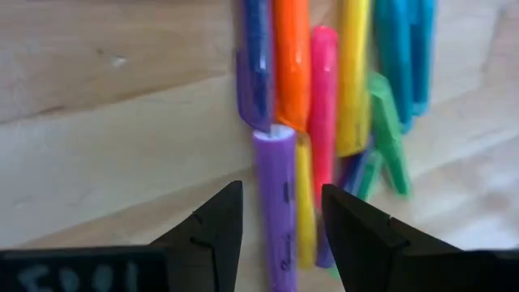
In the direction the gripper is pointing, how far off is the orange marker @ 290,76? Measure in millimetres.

10

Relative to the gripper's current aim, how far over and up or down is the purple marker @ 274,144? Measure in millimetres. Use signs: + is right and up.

-5, 20

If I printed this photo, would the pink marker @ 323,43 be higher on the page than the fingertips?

yes

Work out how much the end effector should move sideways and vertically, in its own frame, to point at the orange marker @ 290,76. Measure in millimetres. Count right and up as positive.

1, 47

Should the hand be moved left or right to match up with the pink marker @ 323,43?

right

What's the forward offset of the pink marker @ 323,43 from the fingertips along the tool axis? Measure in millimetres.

16

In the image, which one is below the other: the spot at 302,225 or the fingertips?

the spot at 302,225

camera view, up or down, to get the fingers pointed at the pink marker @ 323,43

up

